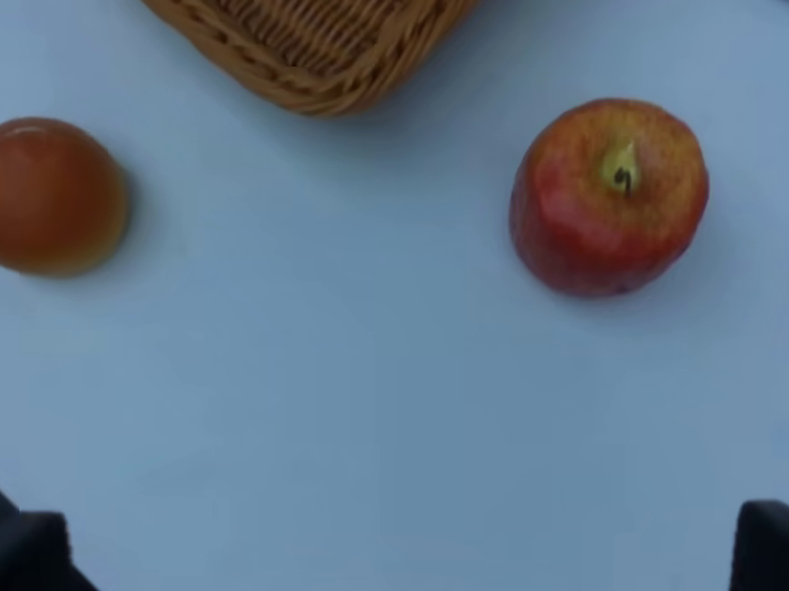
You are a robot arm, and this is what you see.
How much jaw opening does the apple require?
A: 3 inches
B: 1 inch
A
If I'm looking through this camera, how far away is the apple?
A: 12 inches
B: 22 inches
A
